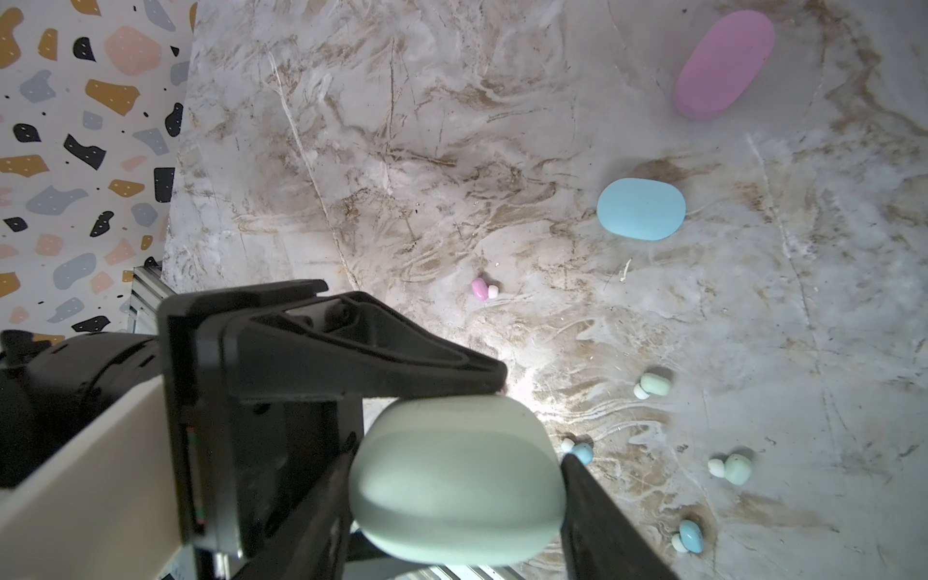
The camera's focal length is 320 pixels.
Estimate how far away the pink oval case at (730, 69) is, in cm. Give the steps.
Real size ≈ 4.1 cm
Edges: (698, 44), (749, 84)
Size in the image = √((749 - 698)² + (84 - 44)²) = 65 px
Depth = focal length · real size / size in the image = 320 · 4.1 / 65 = 20.2 cm
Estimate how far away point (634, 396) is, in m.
0.28
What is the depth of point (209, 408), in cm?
9.6
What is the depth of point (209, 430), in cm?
9.7
